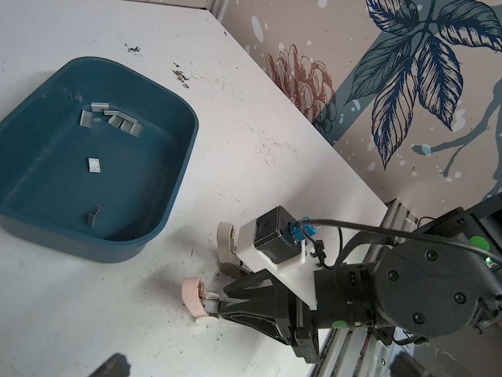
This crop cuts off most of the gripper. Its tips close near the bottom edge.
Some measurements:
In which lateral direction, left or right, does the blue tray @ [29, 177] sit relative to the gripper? It's left for the blue tray @ [29, 177].
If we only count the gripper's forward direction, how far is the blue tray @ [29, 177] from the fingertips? Roughly 21.7 cm ahead of the tips.
